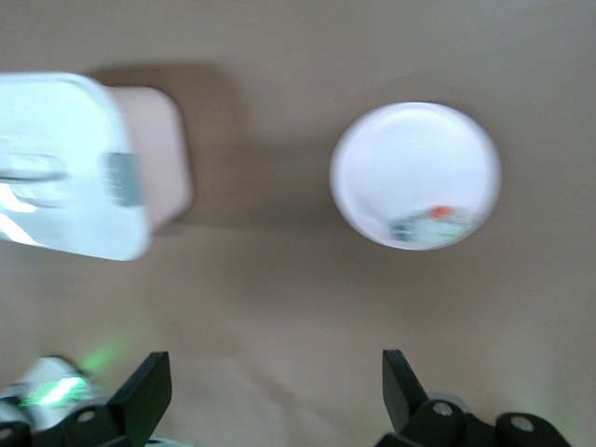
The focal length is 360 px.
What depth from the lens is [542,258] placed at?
0.432 meters

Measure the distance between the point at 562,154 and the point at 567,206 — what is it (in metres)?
0.061

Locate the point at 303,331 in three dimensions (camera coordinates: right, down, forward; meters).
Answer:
(0.005, 0.184, 0.620)

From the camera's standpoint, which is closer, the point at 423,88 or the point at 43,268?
the point at 423,88

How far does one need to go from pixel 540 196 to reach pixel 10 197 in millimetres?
694

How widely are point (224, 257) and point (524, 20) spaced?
509 mm

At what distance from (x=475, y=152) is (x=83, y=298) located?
84.6cm

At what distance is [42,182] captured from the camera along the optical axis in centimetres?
46.9

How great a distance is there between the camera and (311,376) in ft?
2.150

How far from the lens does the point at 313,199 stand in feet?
1.681

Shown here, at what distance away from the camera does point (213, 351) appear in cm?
72.9

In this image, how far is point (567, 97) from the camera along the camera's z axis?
0.363 meters

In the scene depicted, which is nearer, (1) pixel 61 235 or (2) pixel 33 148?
(2) pixel 33 148

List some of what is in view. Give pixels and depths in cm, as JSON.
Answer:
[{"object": "pink plate", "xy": [411, 158], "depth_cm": 43.6}, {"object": "white box", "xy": [57, 185], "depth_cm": 46.4}]

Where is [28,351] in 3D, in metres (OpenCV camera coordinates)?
(-0.782, 0.365, 1.028)

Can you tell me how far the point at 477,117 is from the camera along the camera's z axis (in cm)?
40.0

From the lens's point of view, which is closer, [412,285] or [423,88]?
[423,88]

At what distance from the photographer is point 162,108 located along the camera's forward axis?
0.498 metres
